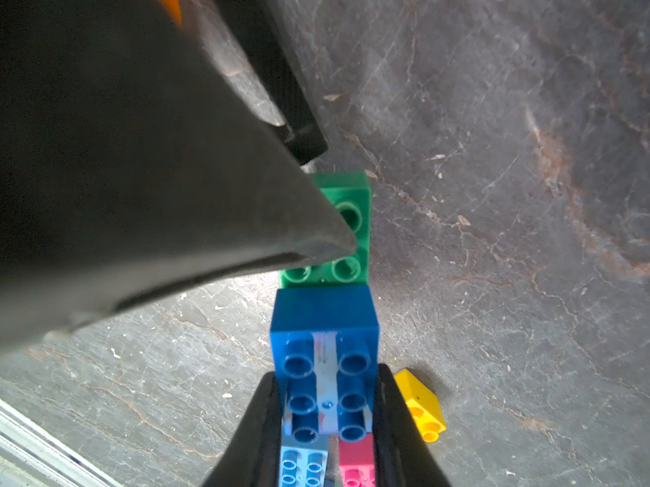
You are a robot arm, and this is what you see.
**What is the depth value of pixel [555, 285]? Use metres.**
0.138 m

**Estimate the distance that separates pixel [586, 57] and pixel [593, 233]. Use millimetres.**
70 mm

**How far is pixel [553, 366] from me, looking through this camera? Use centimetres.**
16.1 cm

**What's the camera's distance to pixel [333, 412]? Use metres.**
0.093 m

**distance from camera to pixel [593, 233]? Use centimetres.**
12.5 cm

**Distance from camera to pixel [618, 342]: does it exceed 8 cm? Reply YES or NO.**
YES

